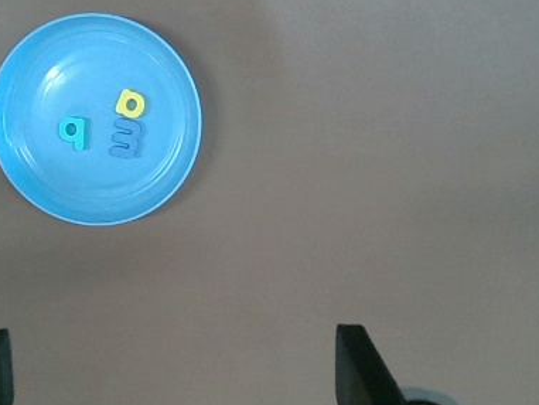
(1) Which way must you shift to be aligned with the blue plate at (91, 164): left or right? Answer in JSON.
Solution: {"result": "left"}
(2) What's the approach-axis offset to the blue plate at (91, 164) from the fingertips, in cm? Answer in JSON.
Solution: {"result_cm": 36.9}
